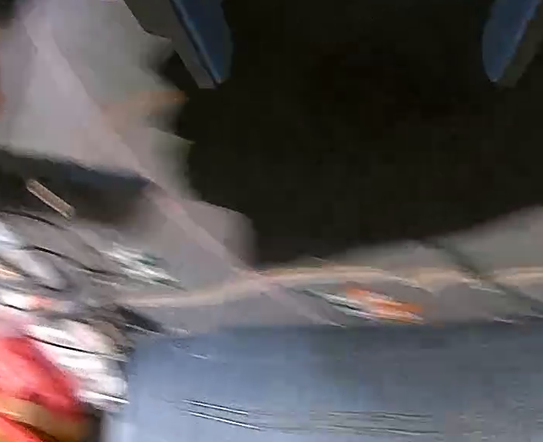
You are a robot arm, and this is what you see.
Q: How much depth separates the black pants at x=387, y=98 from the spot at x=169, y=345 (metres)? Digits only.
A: 0.517
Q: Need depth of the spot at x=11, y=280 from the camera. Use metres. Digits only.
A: 0.684
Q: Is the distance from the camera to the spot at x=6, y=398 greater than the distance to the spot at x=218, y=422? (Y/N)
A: Y
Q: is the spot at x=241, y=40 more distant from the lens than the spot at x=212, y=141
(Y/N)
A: N
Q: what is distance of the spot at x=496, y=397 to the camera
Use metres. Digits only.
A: 0.367
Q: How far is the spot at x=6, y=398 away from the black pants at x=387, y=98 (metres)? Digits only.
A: 0.897
